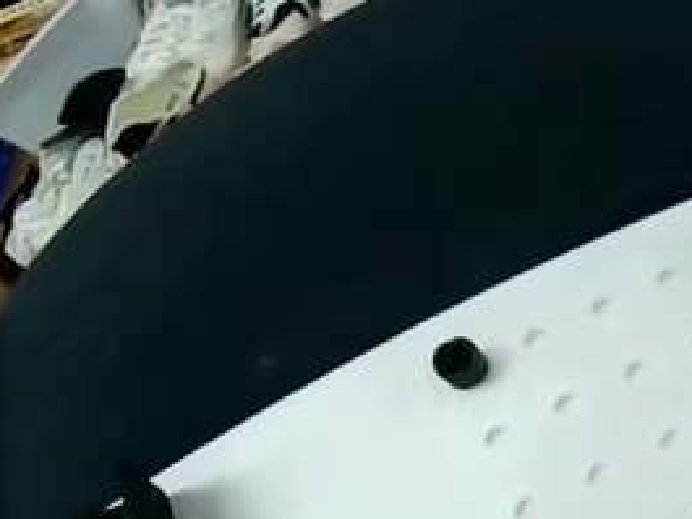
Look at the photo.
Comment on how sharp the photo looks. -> Rather soft and low in detail.
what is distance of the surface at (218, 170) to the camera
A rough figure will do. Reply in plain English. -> I'd estimate 26 centimetres.
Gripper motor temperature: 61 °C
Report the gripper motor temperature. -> 61 °C
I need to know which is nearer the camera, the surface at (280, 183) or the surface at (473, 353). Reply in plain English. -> The surface at (473, 353) is nearer.
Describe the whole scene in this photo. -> A white surface with rows of small raised or cut marks fills the lower right, with a short black cylindrical piece on it. A wide dark band curves across the middle of the picture. Several shoes, mostly white or pale, are lined up at the upper left.
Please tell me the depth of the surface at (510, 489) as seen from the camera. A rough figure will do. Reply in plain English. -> About 12 centimetres from the camera.
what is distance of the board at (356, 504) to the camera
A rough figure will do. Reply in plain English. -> The depth is 14 centimetres.
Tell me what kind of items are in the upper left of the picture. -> They are shoes, mostly white or pale with some black parts.
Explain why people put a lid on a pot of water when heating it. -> A lid traps heat and steam, so the water boils sooner.
